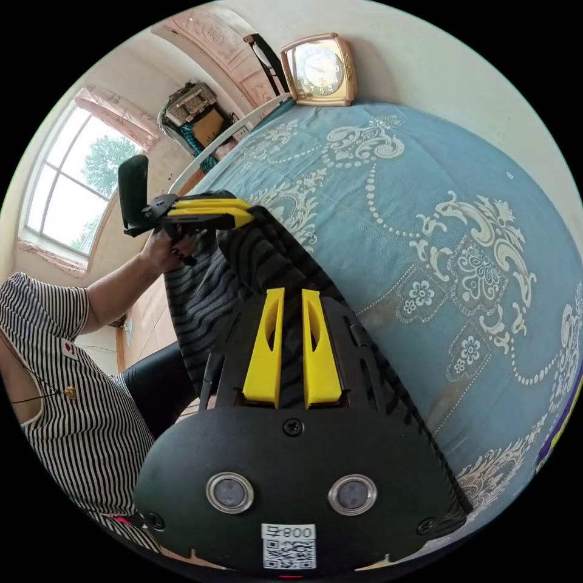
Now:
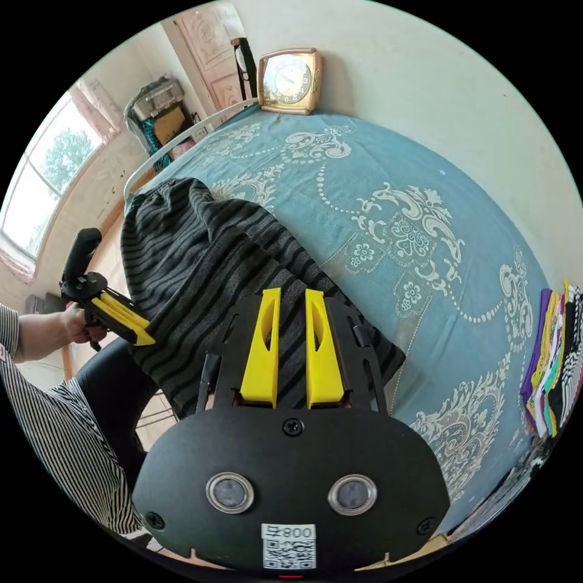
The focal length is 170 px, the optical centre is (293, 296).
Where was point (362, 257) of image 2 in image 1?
[418, 301]
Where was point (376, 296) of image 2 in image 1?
[428, 354]
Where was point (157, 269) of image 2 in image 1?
[196, 292]
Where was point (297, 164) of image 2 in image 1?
[342, 169]
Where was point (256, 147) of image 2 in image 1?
[295, 148]
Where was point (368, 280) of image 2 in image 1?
[421, 333]
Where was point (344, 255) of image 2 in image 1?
[396, 297]
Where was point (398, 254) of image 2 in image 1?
[463, 298]
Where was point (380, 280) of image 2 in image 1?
[436, 334]
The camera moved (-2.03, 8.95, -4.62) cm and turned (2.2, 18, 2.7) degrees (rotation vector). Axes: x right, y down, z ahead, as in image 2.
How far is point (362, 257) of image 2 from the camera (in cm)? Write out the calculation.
Match in image 1: (418, 301)
Lens distortion: too large to triangulate
Depth ≈ 32.6 cm
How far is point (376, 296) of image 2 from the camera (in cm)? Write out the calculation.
Match in image 1: (428, 354)
Lens distortion: too large to triangulate
Depth ≈ 30.1 cm
